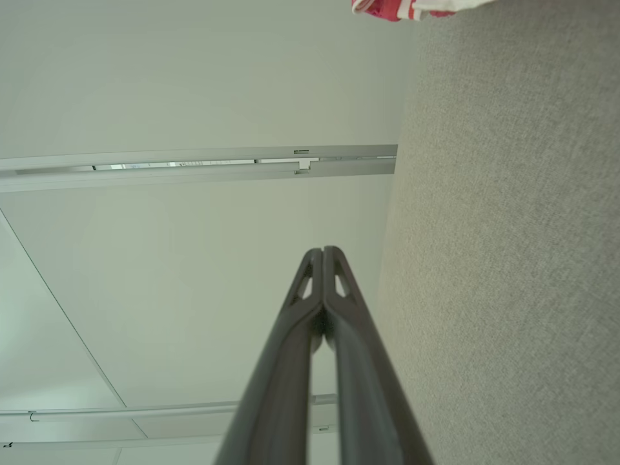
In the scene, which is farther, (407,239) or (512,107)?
(407,239)

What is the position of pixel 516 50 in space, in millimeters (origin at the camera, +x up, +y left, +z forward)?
(103, -117, 176)

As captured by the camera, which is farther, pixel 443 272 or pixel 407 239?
pixel 407 239

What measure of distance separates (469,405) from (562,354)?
113 mm

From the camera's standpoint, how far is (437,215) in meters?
0.285

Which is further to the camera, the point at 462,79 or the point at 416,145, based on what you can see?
the point at 416,145

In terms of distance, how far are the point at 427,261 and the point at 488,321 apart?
0.336 ft

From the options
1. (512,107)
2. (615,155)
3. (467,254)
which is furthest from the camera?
(467,254)

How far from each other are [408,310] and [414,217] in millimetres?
111

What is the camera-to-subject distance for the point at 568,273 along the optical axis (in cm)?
14.9

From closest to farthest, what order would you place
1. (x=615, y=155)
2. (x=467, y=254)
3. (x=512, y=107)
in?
(x=615, y=155) → (x=512, y=107) → (x=467, y=254)

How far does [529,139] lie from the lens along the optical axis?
0.556 ft

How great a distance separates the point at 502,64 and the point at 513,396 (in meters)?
0.203

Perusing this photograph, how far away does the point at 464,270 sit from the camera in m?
0.240

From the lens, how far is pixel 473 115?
22.3 cm

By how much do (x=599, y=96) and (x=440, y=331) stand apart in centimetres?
21.6

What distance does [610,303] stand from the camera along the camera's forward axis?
0.129m

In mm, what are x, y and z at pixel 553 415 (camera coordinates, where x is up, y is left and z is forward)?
(-97, -128, 163)

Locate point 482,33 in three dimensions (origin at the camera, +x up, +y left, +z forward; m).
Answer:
(0.133, -0.115, 0.208)

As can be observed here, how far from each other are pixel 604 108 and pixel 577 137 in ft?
0.052

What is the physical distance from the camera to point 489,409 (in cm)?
21.7

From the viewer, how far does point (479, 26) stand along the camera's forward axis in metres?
0.212

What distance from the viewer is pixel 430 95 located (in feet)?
0.976
